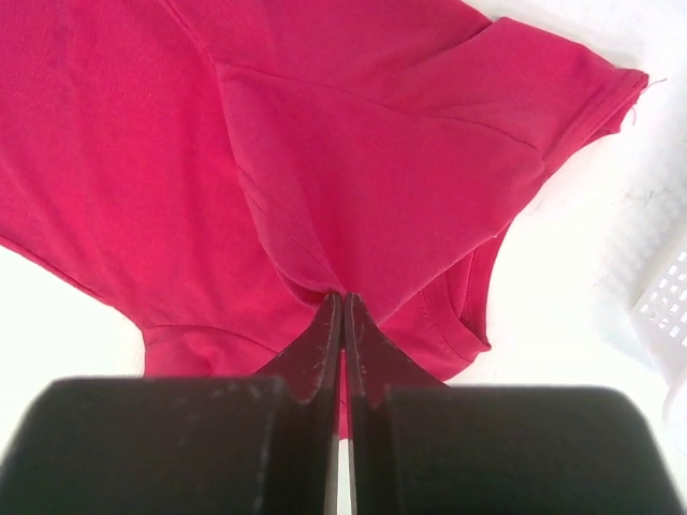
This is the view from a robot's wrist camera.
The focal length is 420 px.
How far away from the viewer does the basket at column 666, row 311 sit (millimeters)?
269
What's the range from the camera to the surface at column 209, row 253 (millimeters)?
310
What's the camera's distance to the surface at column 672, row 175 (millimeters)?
286
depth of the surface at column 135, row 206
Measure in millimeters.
302
